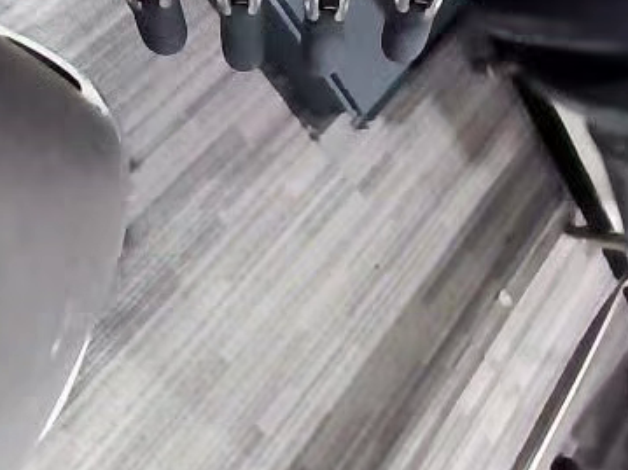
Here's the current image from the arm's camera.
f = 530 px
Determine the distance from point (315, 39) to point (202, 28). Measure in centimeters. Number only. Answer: 46.9
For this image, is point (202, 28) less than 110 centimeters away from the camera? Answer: yes
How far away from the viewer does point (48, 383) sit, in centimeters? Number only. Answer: 15.0
